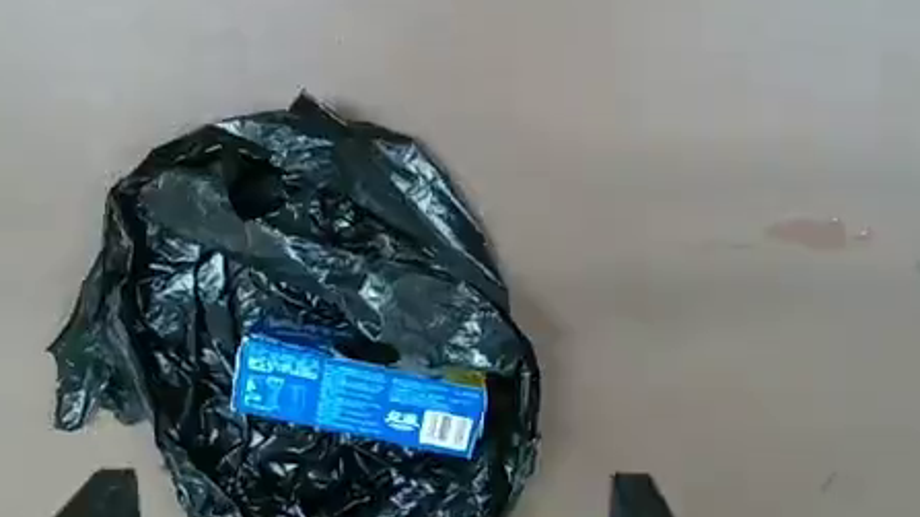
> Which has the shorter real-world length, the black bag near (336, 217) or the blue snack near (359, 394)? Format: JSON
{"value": "blue snack"}
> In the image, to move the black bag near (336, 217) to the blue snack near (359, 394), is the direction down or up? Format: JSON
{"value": "down"}
